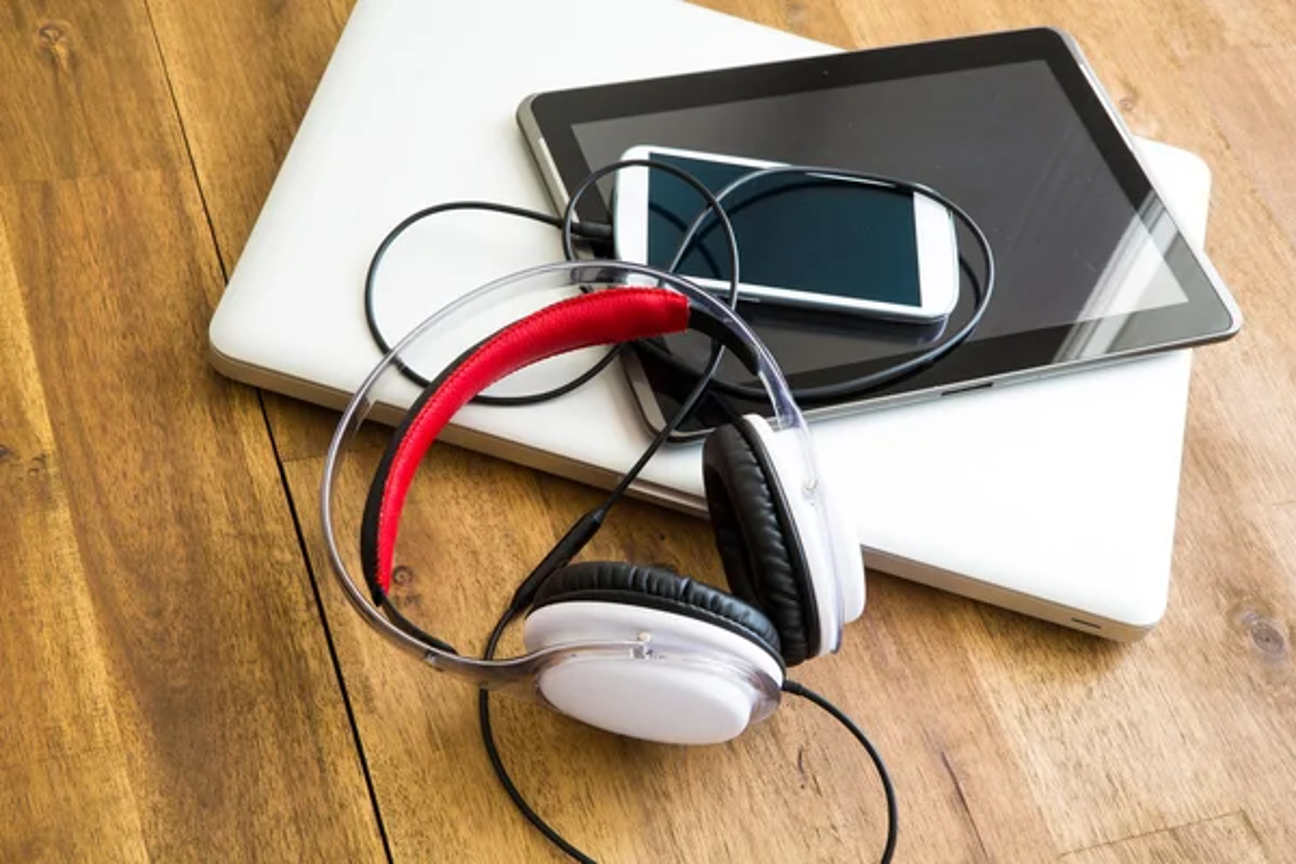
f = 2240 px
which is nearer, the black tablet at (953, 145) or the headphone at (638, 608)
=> the headphone
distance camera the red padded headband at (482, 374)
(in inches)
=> about 29.2 inches
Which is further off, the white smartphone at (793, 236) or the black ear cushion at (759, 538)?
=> the white smartphone
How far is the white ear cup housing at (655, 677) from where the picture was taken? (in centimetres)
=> about 69.4 centimetres
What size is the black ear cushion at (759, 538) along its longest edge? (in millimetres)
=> about 80 millimetres
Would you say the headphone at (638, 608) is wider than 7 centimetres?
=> yep
